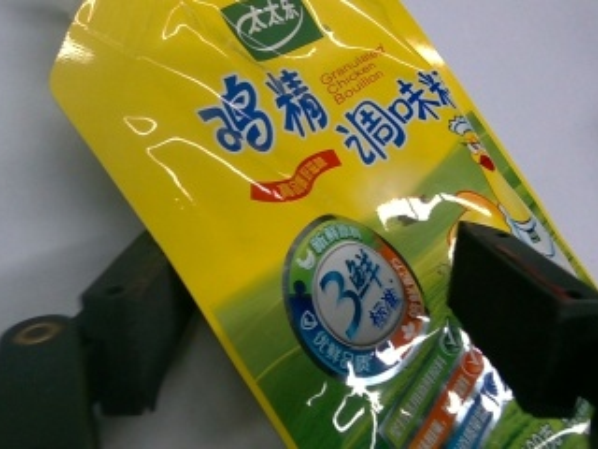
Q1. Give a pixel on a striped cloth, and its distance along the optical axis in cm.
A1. not visible

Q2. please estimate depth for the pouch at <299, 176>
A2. ~11 centimetres

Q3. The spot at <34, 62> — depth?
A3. ~10 centimetres

